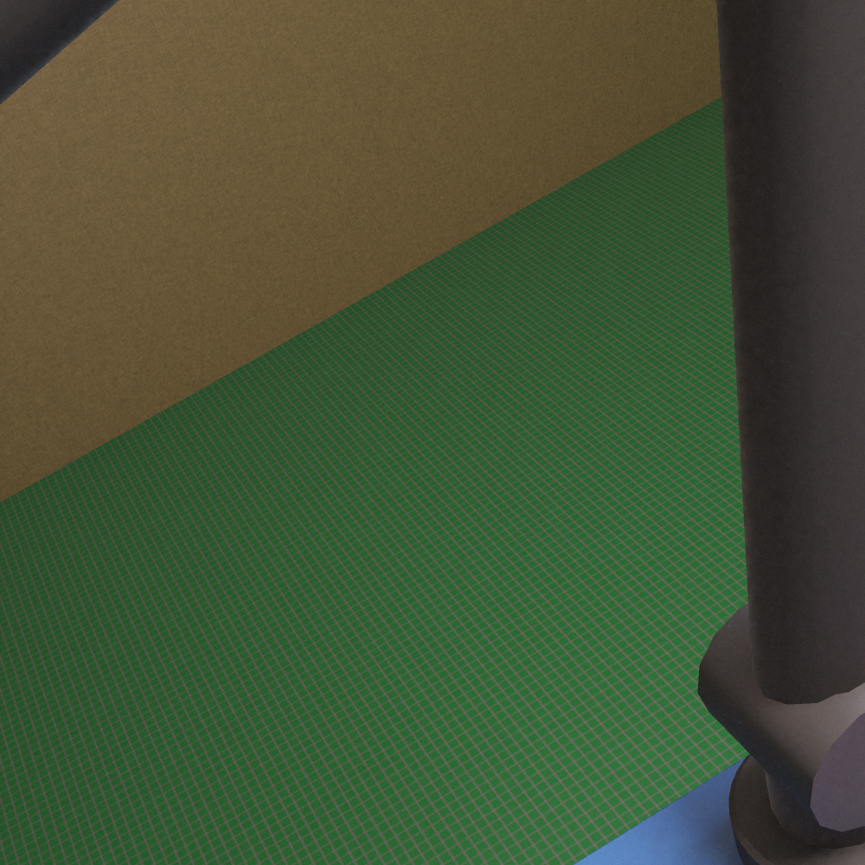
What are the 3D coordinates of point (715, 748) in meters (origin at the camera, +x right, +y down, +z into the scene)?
(0.417, 0.466, 1.996)

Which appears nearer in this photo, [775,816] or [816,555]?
[816,555]

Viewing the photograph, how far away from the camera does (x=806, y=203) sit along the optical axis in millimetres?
580

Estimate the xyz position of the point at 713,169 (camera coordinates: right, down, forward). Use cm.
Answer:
(69.6, -65.4, 336.0)

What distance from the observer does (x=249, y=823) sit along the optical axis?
2.116 meters

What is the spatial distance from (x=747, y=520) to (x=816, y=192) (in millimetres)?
204

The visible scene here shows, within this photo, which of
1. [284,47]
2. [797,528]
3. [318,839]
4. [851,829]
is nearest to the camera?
[797,528]

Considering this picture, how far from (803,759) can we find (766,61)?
0.388 meters

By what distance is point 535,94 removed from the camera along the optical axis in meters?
3.339

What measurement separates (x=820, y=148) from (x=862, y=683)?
1.058 feet

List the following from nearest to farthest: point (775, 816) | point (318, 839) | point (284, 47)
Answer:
1. point (775, 816)
2. point (318, 839)
3. point (284, 47)

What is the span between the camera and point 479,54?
3.208 metres

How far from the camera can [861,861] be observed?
812 mm

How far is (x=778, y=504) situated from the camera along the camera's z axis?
0.681m

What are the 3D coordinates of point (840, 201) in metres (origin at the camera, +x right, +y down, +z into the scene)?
(0.174, -0.098, 0.578)

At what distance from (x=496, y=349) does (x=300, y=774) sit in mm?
1147

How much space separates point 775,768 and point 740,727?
34 millimetres

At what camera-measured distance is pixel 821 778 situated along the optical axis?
74.0 centimetres

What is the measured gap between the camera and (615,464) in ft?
8.421

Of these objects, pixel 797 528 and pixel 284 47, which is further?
pixel 284 47

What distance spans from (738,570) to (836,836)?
1.475 m

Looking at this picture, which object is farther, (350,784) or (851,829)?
(350,784)

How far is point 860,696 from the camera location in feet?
2.422
